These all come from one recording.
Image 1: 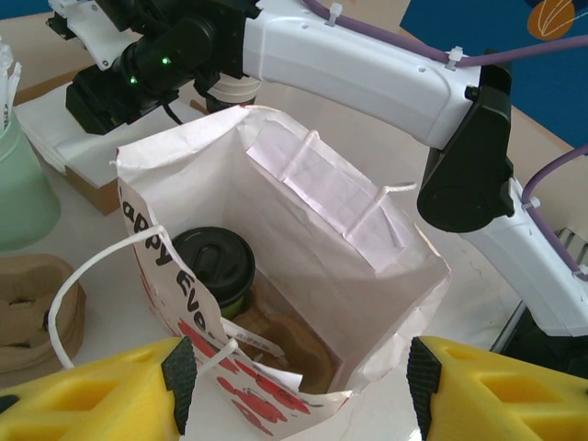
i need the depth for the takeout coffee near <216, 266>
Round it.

~34cm

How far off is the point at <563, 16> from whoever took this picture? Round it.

~54cm

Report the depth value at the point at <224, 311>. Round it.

~34cm

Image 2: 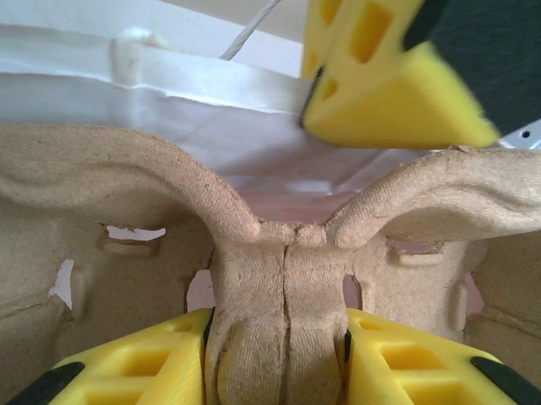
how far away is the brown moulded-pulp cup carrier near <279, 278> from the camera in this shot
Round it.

~7cm

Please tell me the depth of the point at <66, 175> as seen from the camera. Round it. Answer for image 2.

~7cm

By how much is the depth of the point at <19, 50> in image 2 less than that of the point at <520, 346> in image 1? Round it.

42cm

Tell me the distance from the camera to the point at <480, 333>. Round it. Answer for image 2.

~11cm

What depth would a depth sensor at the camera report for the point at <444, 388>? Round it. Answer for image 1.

~7cm

